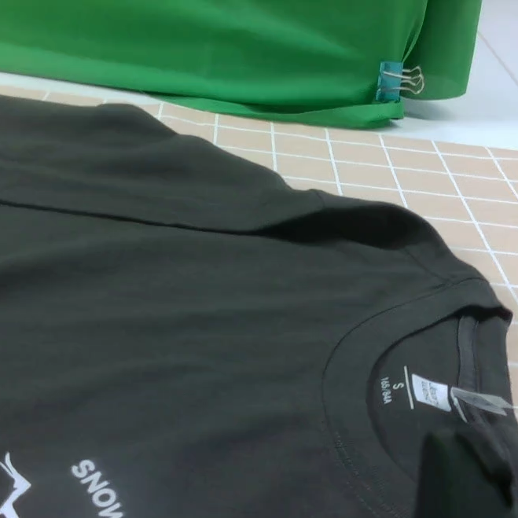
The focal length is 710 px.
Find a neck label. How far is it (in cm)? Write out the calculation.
Pixel: (430, 391)
Edges: (412, 386), (448, 398)
Size in the image = √((448 − 412)² + (398 − 386)²) = 38 px
Real size ≈ 1.9 cm
Depth = focal length × real size ÷ size in the image = 710 × 1.9 ÷ 38 = 35.5 cm
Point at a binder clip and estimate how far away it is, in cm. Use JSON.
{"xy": [398, 78], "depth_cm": 61.5}
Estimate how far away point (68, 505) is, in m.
0.278
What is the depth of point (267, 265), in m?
0.434
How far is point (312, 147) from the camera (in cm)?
58.0
